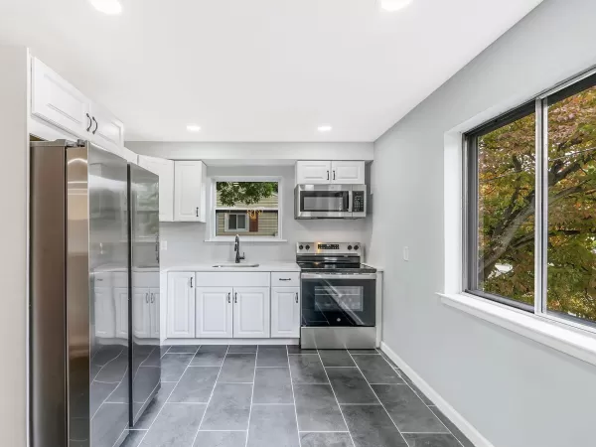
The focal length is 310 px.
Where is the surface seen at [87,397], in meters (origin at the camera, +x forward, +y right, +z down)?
(1.42, -1.00, 0.82)

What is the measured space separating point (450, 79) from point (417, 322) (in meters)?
1.86

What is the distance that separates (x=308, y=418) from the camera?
7.06 feet

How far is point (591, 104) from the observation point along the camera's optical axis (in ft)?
4.73

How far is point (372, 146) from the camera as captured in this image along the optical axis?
3816mm

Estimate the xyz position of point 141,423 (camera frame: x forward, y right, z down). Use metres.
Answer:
(2.01, -1.04, 1.32)

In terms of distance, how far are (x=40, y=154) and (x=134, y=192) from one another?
1.84ft

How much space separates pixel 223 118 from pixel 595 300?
2.77m

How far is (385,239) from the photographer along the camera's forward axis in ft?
11.3

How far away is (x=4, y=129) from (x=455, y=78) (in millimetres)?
2559

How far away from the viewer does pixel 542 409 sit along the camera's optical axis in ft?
4.97

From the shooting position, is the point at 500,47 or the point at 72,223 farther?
the point at 500,47

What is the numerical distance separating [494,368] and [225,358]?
2.30 meters

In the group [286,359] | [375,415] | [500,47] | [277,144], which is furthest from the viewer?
[277,144]

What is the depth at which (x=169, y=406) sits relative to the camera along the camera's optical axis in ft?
7.28

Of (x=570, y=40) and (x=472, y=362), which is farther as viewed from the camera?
(x=472, y=362)

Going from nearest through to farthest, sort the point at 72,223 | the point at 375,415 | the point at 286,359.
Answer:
the point at 72,223, the point at 375,415, the point at 286,359

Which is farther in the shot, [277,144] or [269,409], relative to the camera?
[277,144]

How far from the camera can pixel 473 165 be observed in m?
2.27

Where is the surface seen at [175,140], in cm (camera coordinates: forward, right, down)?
(357, -145, -97)

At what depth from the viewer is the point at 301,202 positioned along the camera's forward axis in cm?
377

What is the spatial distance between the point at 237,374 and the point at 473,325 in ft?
6.28

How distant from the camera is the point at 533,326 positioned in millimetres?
1542
